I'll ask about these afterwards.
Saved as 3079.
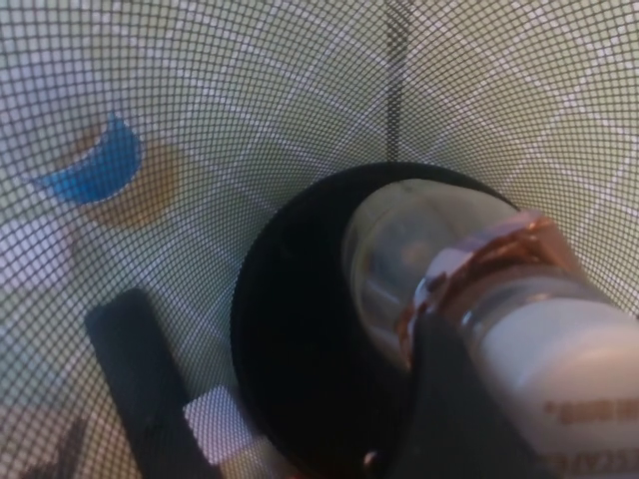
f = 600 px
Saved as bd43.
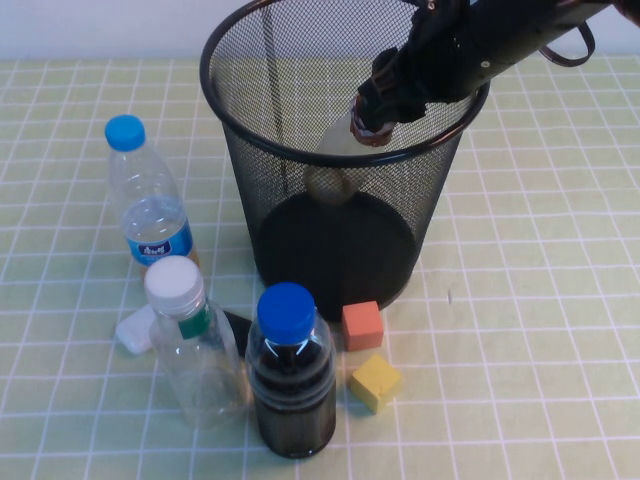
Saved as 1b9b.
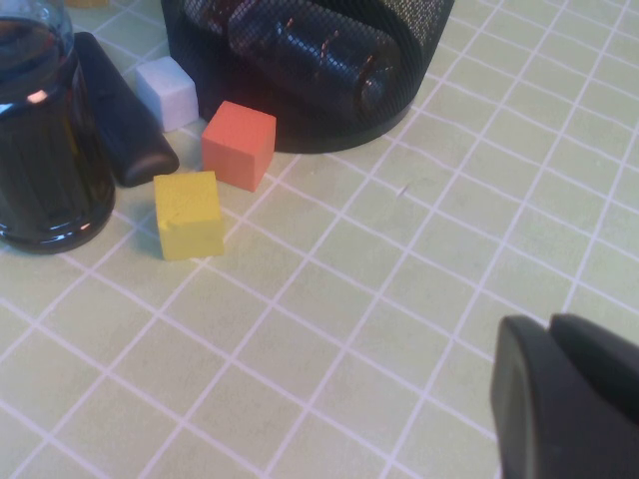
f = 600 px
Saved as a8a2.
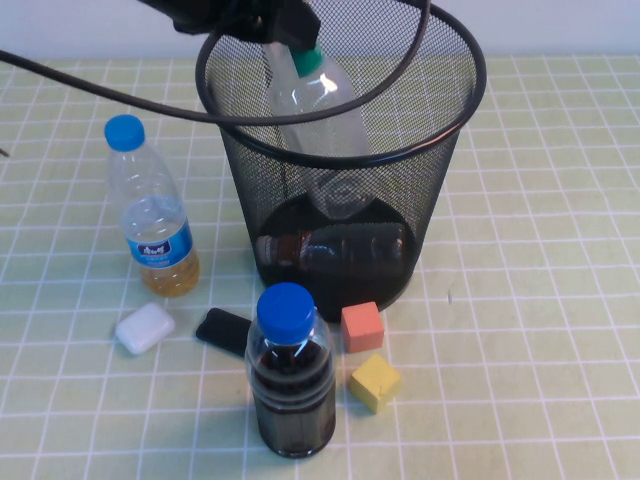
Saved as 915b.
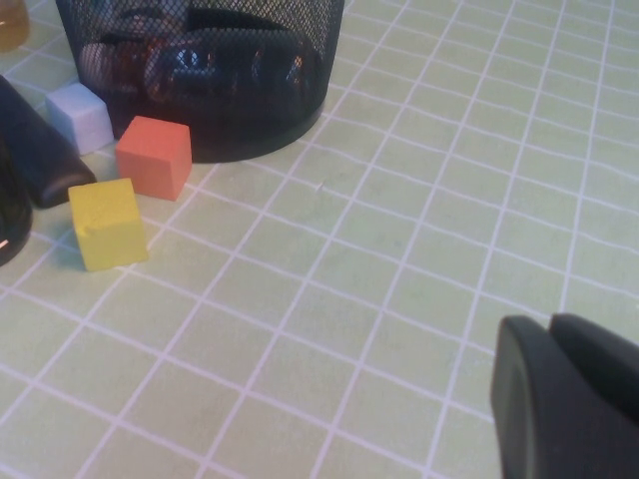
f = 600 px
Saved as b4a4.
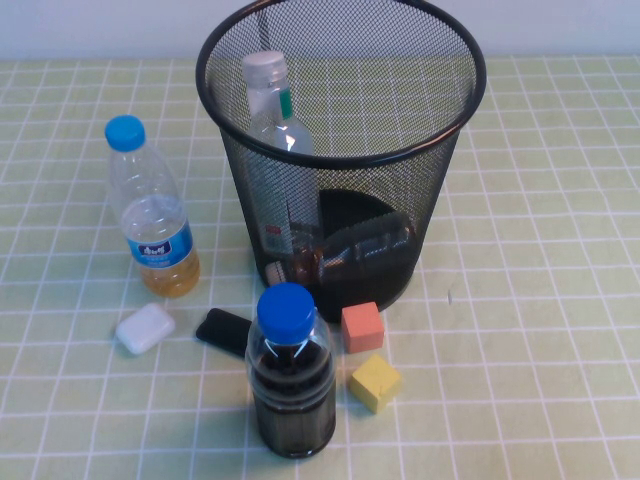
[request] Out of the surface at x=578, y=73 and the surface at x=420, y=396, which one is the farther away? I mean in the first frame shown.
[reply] Checking the surface at x=578, y=73 against the surface at x=420, y=396, the farther from the camera turns out to be the surface at x=578, y=73.
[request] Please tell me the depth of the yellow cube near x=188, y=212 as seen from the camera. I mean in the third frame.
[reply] The depth of the yellow cube near x=188, y=212 is 33.8 cm.
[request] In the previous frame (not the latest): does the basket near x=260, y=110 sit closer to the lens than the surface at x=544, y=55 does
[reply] yep
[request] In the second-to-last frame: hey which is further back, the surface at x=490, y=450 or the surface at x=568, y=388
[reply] Between the surface at x=490, y=450 and the surface at x=568, y=388, the object deeper in the scene is the surface at x=490, y=450.
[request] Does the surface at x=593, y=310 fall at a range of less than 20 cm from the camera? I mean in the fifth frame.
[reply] nope
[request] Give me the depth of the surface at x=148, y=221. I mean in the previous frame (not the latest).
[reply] The camera sees the surface at x=148, y=221 at a depth of 38.9 cm.
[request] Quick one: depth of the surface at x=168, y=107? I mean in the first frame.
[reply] The distance from the camera to the surface at x=168, y=107 is 40.9 cm.
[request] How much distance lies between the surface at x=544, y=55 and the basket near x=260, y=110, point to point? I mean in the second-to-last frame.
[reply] The segment joining the surface at x=544, y=55 and the basket near x=260, y=110 has a length of 30.0 cm.
